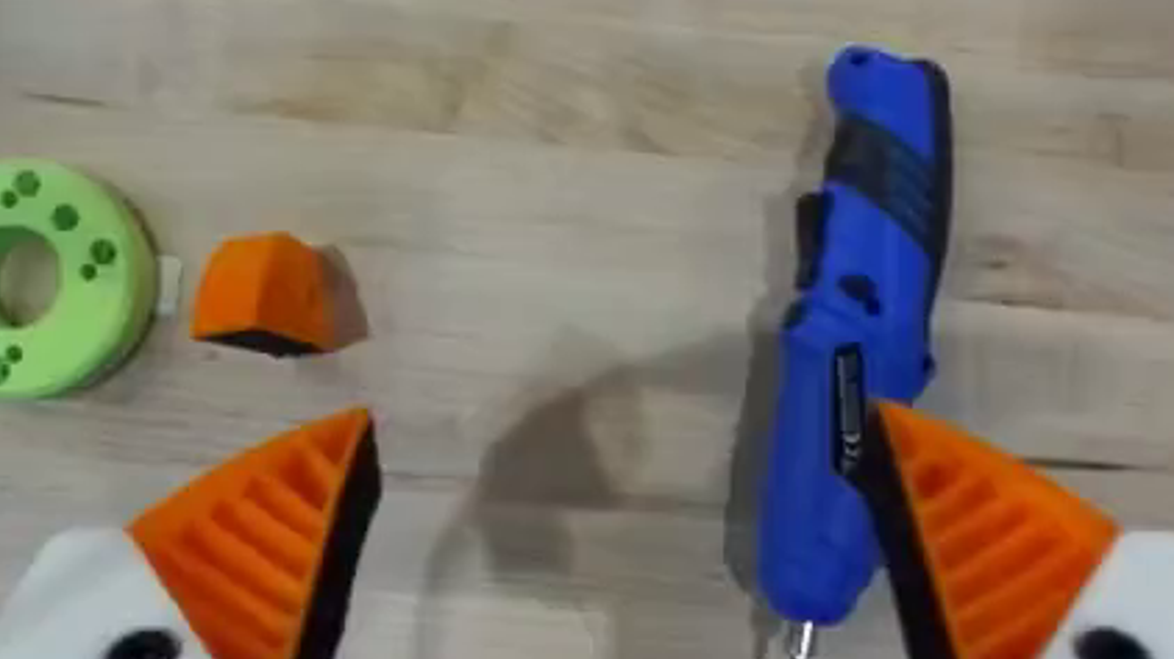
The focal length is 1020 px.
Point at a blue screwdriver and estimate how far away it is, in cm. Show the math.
Pixel: (872, 226)
Endpoints: (825, 627), (892, 55)
Span in pixels = √((892 - 825)² + (627 - 55)²) = 576 px
Real span ≈ 20.2 cm
Distance from the camera = focal length · real span / span in pixels = 1020 · 20.2 / 576 = 35.8 cm
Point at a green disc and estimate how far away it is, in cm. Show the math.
Pixel: (12, 201)
Endpoints: (25, 159), (25, 396)
Span in pixels = 396 - 159 = 237 px
Real span ≈ 8.7 cm
Distance from the camera = focal length · real span / span in pixels = 1020 · 8.7 / 237 = 37.4 cm
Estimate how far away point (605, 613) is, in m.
0.386
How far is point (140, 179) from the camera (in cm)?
39.4
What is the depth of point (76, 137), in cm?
39.5
